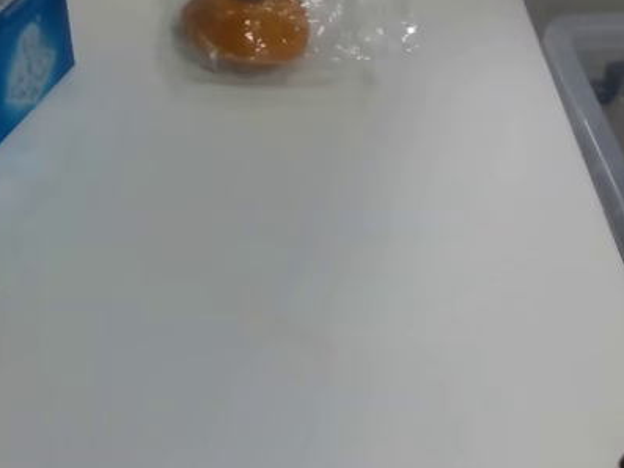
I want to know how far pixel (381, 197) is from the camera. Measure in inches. 19.7
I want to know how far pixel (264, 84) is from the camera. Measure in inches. 21.4
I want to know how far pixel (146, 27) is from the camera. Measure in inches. 22.1
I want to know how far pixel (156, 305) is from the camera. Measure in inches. 17.2
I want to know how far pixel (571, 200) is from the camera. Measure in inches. 20.2
